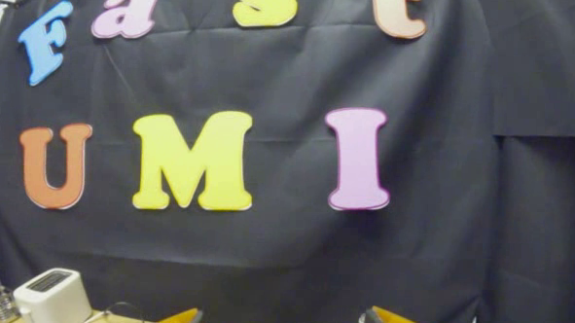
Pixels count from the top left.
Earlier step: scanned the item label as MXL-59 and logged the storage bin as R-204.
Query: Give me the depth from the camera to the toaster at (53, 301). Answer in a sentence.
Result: The z-distance from the camera to the toaster at (53, 301) is 54.2 centimetres.
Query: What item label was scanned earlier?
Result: The scanned item label was MXL-59.
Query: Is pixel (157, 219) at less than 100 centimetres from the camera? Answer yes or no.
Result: yes
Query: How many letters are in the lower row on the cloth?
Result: Three.
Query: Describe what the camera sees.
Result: A dark, wrinkled cloth hangs across the view with large colourful letters on it, some of them cut off at the top. A white object with a slotted top sits in the lower left corner. Two orange-yellow tips, probably the gripper's fingers, poke in along the bottom edge.
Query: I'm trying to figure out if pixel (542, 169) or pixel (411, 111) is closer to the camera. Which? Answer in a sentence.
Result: The nearer to the camera, of pixel (542, 169) and pixel (411, 111), is pixel (542, 169).
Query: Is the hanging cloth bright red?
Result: No, it's dark.
